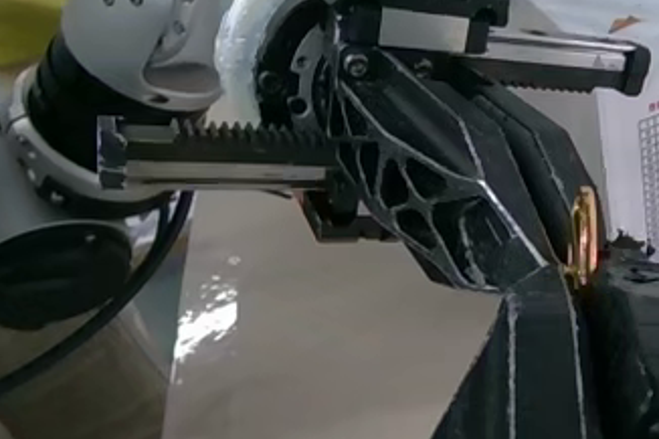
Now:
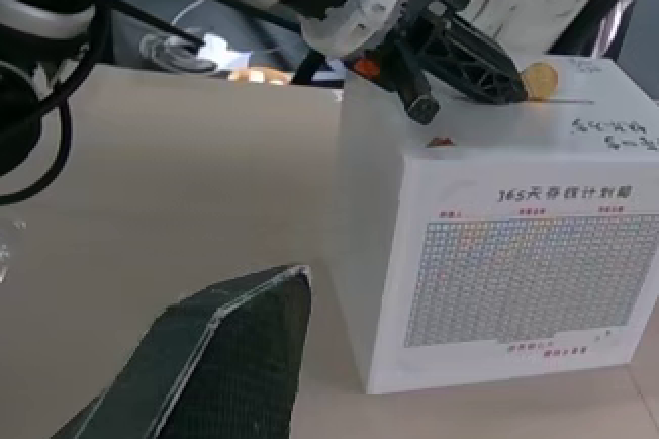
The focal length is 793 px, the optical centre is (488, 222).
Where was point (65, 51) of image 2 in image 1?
moved
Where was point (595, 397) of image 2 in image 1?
out of view
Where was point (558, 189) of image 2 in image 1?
out of view
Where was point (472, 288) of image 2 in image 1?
out of view
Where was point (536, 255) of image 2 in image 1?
out of view
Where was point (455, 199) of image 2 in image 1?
out of view
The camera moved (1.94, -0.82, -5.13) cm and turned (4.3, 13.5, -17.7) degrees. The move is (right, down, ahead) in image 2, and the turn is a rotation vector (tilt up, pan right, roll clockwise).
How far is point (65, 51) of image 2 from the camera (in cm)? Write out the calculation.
In image 1: it moved, so can't triangulate
Depth by eye: about 32.5 cm
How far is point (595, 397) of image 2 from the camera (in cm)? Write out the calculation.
In image 1: out of view, so can't triangulate
Depth by eye: about 46.9 cm
